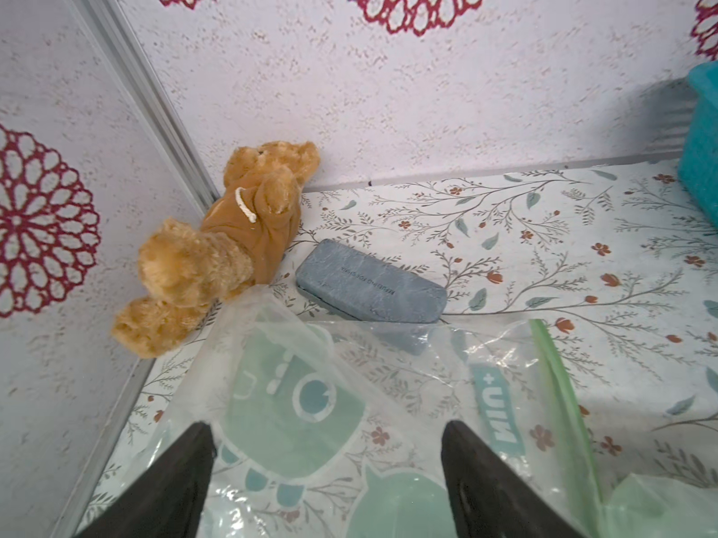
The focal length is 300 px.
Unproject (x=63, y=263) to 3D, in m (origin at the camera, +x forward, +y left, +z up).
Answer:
(0.309, 0.331, 0.006)

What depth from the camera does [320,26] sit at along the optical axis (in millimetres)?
360

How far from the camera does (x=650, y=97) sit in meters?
0.403

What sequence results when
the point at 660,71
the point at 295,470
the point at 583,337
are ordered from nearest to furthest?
the point at 295,470
the point at 583,337
the point at 660,71

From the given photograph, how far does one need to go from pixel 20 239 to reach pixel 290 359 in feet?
0.955

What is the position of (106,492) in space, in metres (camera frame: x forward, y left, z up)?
(0.260, 0.233, -0.194)

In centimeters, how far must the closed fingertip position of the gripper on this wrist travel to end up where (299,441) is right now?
20.4

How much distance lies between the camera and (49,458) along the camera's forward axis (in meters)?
0.292

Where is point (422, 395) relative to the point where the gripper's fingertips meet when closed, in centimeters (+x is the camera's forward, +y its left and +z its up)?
(18.6, -6.5, -5.9)

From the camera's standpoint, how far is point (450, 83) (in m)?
0.401

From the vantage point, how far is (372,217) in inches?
16.99

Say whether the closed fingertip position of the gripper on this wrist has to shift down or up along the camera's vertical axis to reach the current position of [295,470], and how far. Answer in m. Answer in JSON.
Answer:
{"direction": "down", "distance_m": 0.113}

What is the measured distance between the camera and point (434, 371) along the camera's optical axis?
293 mm

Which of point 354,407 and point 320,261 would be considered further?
point 320,261

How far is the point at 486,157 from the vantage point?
0.474 meters

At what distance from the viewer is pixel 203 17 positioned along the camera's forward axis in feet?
1.167

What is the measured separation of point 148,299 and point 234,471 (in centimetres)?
18.0

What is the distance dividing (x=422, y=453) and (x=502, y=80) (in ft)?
1.355

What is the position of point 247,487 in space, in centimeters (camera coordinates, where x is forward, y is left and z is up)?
(25.2, 9.6, -17.6)

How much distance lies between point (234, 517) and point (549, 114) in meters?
0.555

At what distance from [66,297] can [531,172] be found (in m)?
0.602

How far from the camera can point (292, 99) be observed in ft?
1.392

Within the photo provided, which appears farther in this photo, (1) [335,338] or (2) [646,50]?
(2) [646,50]

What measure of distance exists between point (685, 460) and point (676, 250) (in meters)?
0.199

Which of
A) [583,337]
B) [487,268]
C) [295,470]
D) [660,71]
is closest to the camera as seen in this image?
[295,470]

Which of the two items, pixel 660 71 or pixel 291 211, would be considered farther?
pixel 660 71

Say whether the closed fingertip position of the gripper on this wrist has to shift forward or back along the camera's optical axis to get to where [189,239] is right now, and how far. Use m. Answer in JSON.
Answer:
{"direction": "forward", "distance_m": 0.126}
